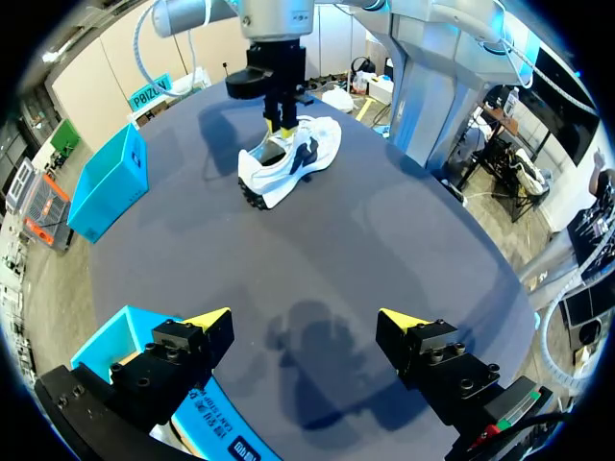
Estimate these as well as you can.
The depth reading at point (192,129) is 58.8 cm.
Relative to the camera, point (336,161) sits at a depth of 45.4 cm.
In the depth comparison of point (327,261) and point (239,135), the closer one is point (327,261).
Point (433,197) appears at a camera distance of 39.9 cm.
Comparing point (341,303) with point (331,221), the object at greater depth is point (331,221).
